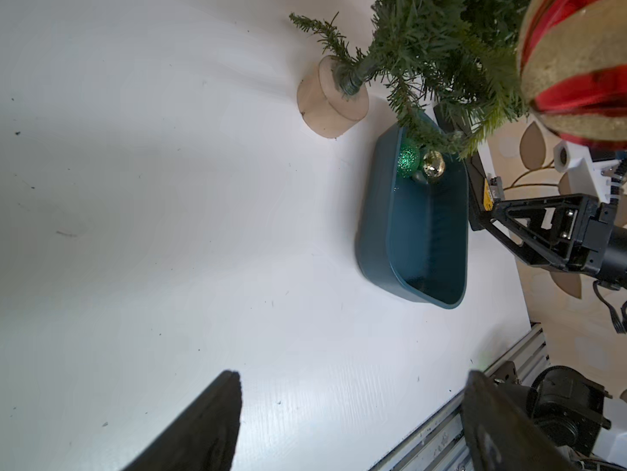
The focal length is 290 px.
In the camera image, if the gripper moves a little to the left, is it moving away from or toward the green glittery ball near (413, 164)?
Away from.
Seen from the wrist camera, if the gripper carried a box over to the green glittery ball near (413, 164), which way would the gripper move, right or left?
Right.
